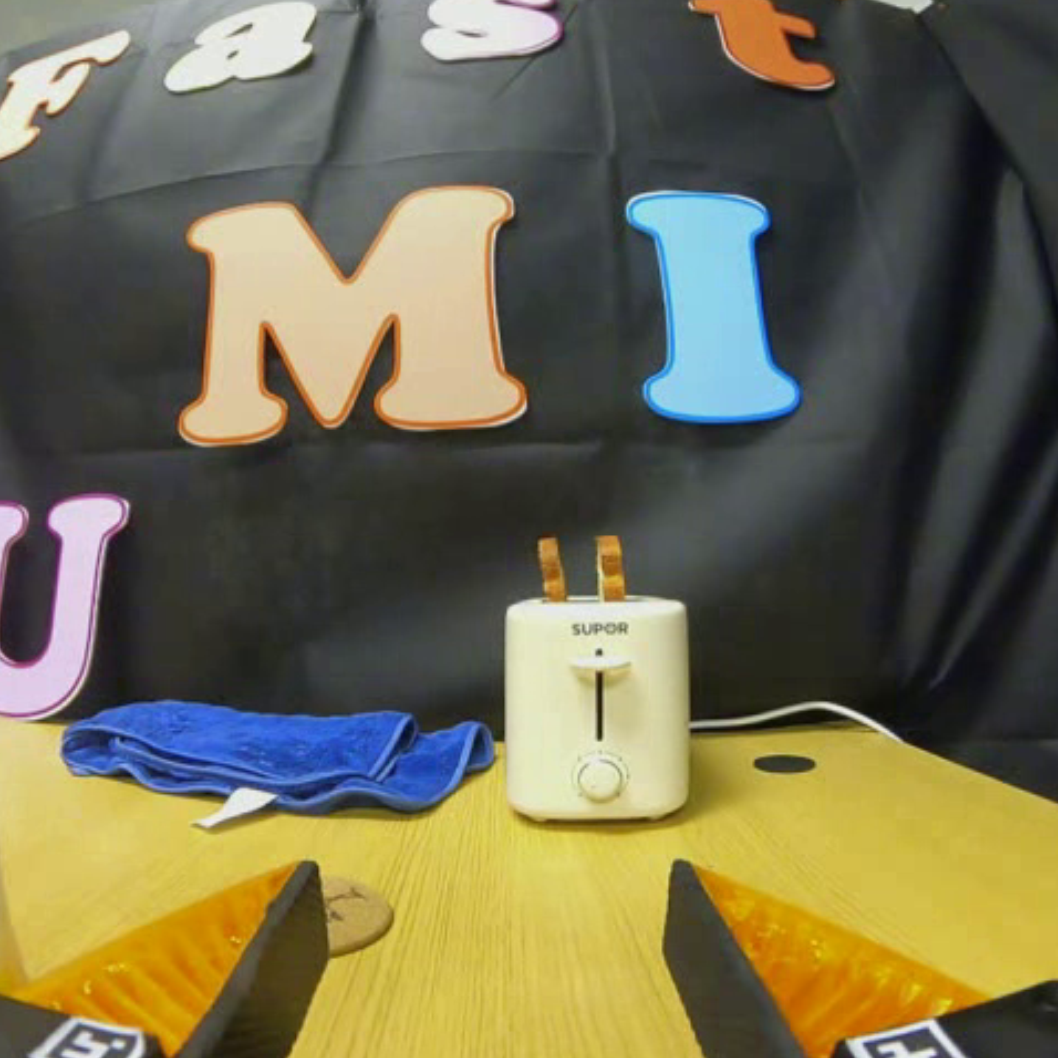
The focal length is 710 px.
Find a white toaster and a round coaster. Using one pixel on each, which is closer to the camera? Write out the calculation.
White toaster: at (600, 689), depth ~ 45.1 cm
Round coaster: at (355, 904), depth ~ 32.8 cm
Depths: 32.8 < 45.1
Closer: round coaster
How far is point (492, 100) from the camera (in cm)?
73.6
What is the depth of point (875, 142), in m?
0.780
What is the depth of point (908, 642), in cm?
80.4
